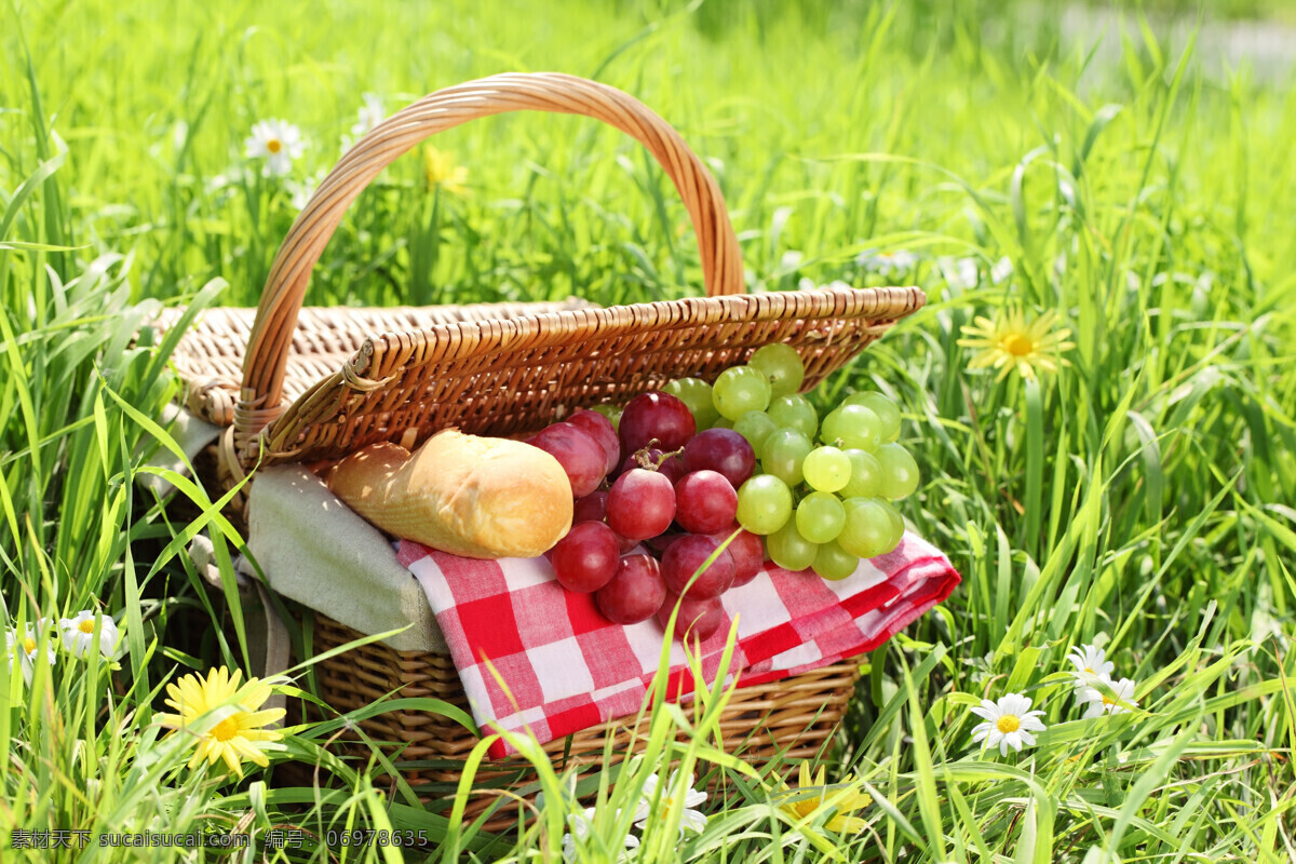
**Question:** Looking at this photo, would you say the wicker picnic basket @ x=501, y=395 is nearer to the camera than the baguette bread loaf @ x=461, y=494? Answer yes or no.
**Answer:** no

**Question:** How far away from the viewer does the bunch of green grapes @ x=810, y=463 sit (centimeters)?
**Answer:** Approximately 83.9 cm.

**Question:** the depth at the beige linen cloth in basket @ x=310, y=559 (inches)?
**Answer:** About 32.4 in from the camera.

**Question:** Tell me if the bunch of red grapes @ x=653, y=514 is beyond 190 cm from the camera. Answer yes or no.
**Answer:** no

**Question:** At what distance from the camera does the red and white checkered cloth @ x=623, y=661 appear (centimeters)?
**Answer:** 80.6 cm.

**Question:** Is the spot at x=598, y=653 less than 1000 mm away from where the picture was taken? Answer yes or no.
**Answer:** yes

